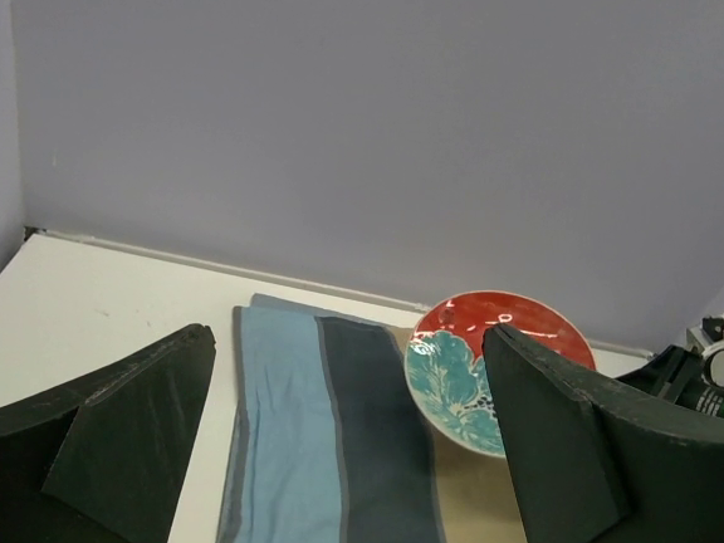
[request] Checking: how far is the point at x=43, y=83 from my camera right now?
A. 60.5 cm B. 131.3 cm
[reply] A
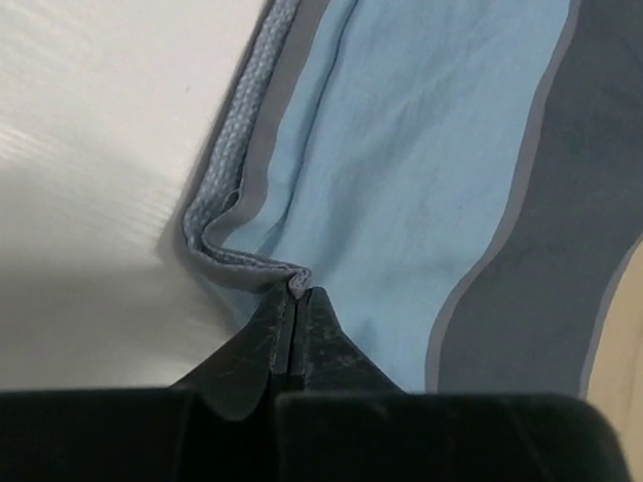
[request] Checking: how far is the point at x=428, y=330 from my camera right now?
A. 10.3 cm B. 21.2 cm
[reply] B
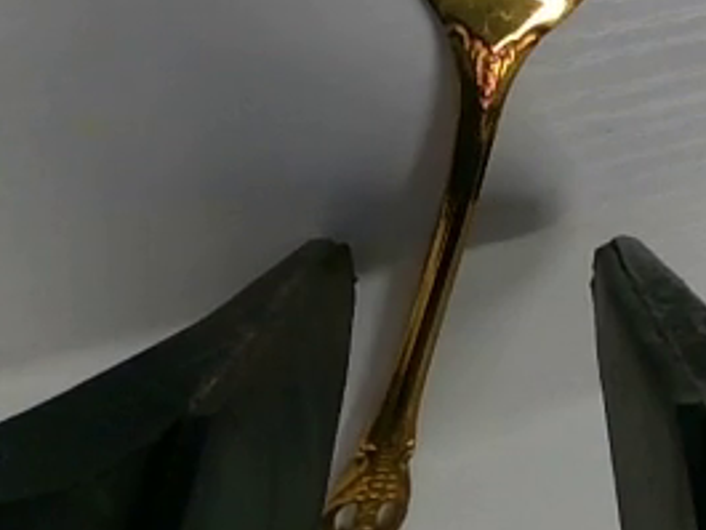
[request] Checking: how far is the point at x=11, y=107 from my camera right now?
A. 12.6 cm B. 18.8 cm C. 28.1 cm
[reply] A
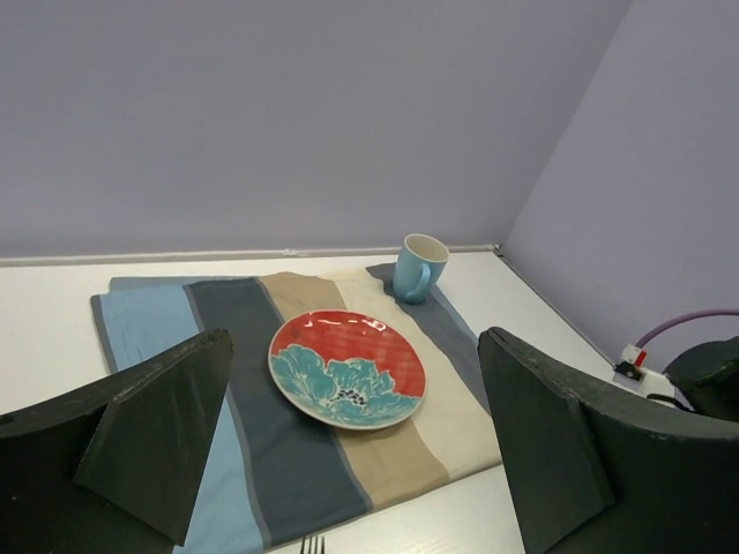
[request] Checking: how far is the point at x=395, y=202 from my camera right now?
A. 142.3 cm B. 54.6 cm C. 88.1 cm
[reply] C
